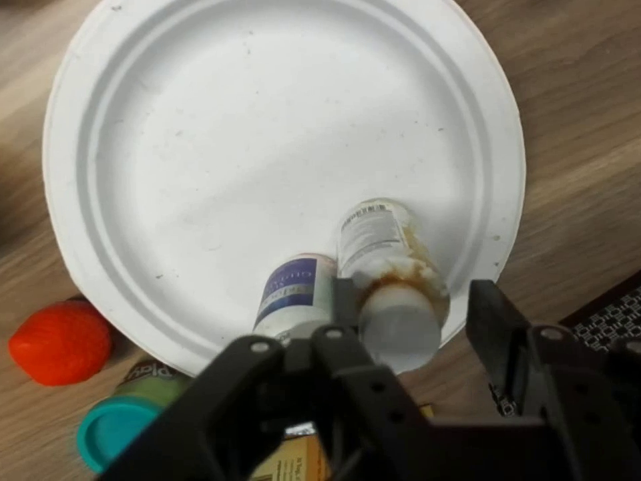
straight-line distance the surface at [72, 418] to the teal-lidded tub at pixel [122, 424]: 89 mm
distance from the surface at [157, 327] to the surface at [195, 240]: 49 mm
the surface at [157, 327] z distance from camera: 251 mm
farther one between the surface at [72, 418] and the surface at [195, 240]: the surface at [72, 418]
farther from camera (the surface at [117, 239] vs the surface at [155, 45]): the surface at [117, 239]
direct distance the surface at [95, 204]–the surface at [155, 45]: 78 mm
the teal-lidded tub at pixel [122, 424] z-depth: 236 mm
